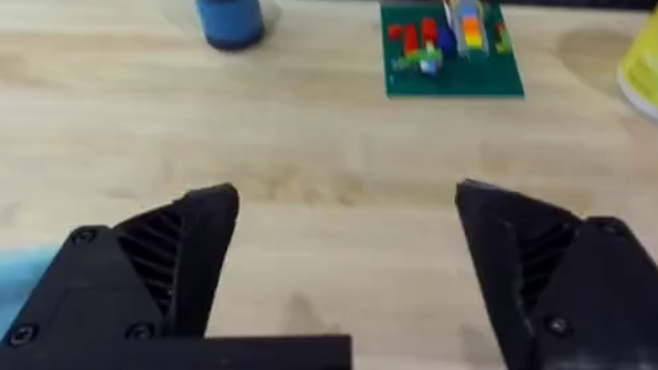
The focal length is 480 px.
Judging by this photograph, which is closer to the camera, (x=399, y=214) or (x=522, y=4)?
(x=399, y=214)

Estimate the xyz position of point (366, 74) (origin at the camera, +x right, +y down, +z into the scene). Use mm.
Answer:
(45, -131, 566)

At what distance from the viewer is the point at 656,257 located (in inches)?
17.46

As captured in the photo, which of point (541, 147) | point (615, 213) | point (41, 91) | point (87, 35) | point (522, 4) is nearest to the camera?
point (615, 213)

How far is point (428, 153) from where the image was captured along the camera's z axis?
1.661 ft

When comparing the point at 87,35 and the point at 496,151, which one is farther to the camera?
the point at 87,35

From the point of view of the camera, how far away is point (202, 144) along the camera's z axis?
517 mm

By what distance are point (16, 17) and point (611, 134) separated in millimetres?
737

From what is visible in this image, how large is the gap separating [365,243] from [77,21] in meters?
0.47

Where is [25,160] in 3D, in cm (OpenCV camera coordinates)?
(-31.4, -2.6, 51.1)

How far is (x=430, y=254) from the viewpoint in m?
0.45

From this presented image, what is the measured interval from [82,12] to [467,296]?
0.59 meters

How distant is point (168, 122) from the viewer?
0.53m

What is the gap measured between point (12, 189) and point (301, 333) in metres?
0.33

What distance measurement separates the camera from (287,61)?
22.83 inches

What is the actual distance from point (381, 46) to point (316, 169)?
196mm

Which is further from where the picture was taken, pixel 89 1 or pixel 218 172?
pixel 89 1

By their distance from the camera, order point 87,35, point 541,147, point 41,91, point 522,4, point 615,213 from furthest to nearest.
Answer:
point 522,4 > point 87,35 > point 41,91 > point 541,147 > point 615,213

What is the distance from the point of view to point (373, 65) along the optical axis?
0.57 meters

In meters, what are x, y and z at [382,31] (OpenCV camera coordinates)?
(0.068, -0.196, 0.604)

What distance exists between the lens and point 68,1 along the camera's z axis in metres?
0.64

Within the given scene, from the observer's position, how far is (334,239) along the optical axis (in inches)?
18.07

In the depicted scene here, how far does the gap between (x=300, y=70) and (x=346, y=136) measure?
0.11 meters
